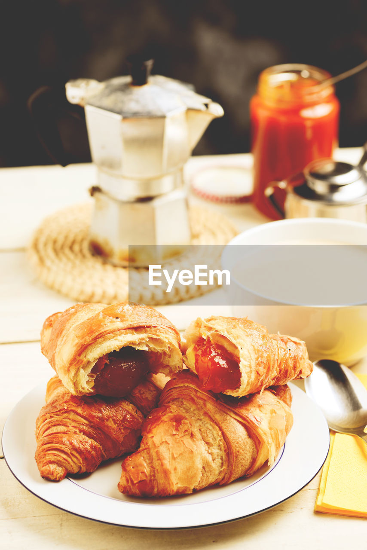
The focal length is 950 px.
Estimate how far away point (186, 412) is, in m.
0.538
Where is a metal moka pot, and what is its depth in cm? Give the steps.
Location: (139, 158)
Endpoints: (136, 265), (145, 60)
Size in the image = √((145 - 136)² + (265 - 60)²) = 205 px
True size ≈ 15.7 cm
Distance = focal length · true size / size in the image = 950 · 15.7 / 205 = 72.8 cm
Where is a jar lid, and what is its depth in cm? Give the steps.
Location: (223, 183)
Endpoints: (190, 181), (252, 184)
Size in the image = √((252 - 190)² + (184 - 181)²) = 62 px
True size ≈ 6.1 cm
Distance = focal length · true size / size in the image = 950 · 6.1 / 62 = 93.5 cm
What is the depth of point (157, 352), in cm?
55.9
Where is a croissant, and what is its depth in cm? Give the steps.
Location: (205, 438)
Endpoints: (123, 469), (289, 407)
Size in the image = √((289 - 123)² + (469 - 407)²) = 177 px
True size ≈ 10.0 cm
Distance = focal length · true size / size in the image = 950 · 10.0 / 177 = 53.7 cm
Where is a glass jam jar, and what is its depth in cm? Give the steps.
Location: (290, 125)
Endpoints: (264, 213), (308, 65)
Size in the image = √((308 - 264)² + (213 - 65)²) = 154 px
True size ≈ 13.5 cm
Distance = focal length · true size / size in the image = 950 · 13.5 / 154 = 83.3 cm
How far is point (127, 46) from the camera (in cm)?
108.2
